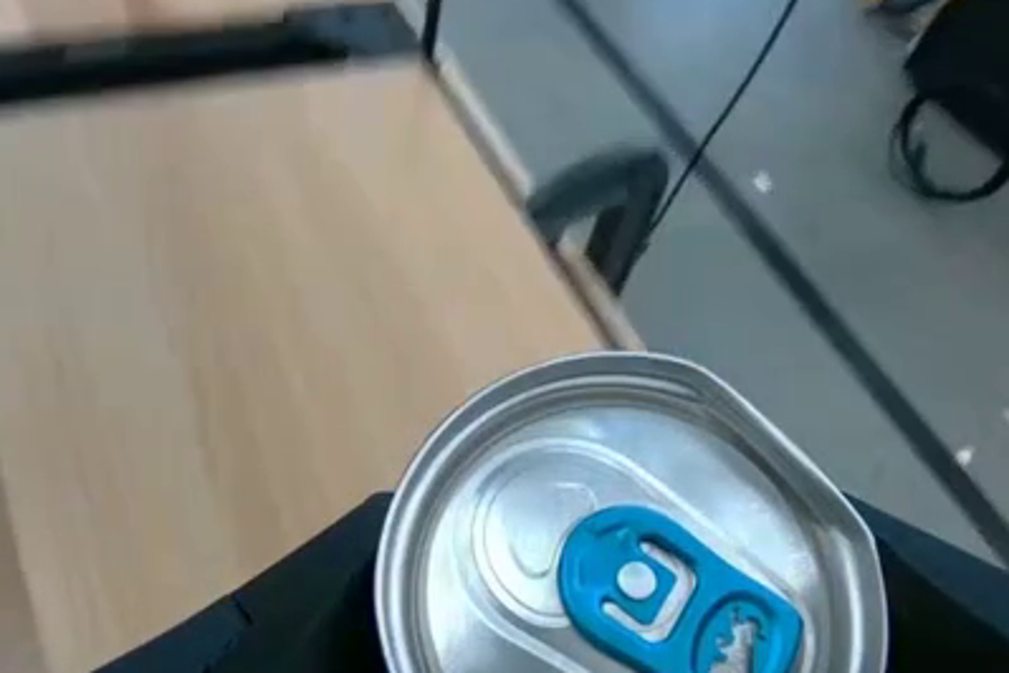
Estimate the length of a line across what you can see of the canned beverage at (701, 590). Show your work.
Real span ≈ 5.1 cm
Edges: (375, 590), (881, 590)
Apparent span = 881 − 375 = 506 px
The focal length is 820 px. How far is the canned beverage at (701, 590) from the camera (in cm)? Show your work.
Distance = focal length × real span ÷ apparent span = 820 × 5.1 ÷ 506 = 8.3 cm
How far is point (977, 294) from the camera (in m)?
1.756
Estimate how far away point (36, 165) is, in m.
0.291
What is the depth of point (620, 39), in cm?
202.7
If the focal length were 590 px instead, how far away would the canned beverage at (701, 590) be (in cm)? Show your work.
Distance = focal length × real span ÷ apparent span = 590 × 5.1 ÷ 506 = 5.9 cm
